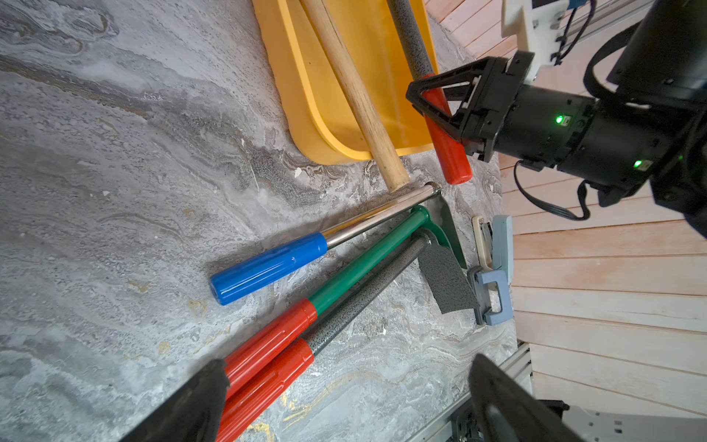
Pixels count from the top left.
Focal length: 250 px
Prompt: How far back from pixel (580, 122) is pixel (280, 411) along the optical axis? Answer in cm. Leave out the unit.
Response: 4.9

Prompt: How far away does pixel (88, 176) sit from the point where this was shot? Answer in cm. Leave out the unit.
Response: 17.2

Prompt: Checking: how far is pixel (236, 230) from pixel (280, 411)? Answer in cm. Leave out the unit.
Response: 16.9

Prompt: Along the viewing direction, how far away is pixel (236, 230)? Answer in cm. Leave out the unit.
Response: 23.1

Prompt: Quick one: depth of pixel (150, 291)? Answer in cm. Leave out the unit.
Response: 18.7

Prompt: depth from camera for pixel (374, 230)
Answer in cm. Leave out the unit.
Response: 34.7

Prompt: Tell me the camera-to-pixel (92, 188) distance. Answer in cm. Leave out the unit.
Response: 17.3

